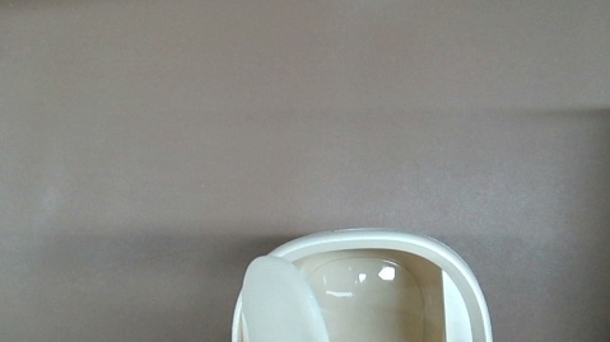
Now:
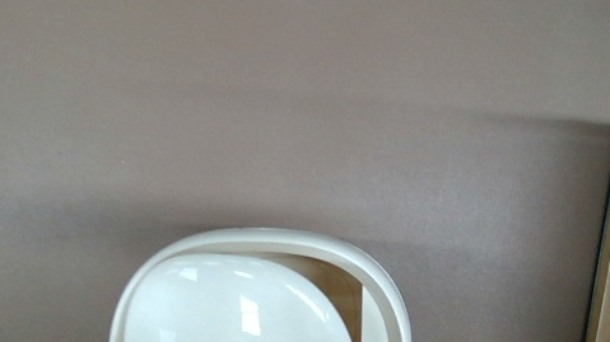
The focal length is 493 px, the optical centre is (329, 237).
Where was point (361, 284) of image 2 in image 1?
[440, 268]
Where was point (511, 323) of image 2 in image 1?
[567, 301]
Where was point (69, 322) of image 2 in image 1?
[167, 331]
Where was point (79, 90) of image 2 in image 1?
[160, 127]
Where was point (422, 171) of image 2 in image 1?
[471, 168]
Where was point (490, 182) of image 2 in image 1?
[536, 173]
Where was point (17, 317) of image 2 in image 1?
[121, 330]
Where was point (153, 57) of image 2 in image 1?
[221, 91]
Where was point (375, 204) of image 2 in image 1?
[431, 202]
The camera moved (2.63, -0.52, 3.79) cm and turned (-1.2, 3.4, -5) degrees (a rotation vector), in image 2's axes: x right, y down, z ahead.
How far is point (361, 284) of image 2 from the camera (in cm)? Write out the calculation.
Match in image 1: (440, 268)
Lens distortion: small
With the camera's turn undone = (440, 268) rotated by (1.2, -3.4, 5) degrees = (407, 266)
Disparity in x = 407 - 361 = 46 px
Pixels from centre = 407 - 329 = 78 px
Depth = (focal length * move right - pixels from centre * move ahead) / disparity = (493 * 2.63 - 78 * 3.79) / 46 = (1296.59 - 295.62) / 46 = 1000.97 / 46 = 21.8 cm
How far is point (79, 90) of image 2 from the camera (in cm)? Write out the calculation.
Match in image 1: (160, 127)
Lens distortion: small
With the camera's turn undone = (160, 127) rotated by (1.2, -3.4, 5) degrees = (137, 98)
Disparity in x = 137 - 79 = 58 px
Pixels from centre = 137 - 329 = -192 px
Depth = (focal length * move right - pixels from centre * move ahead) / disparity = (493 * 2.63 - (-192) * 3.79) / 58 = (1296.59 - (-727.68)) / 58 = 2024.27 / 58 = 34.9 cm
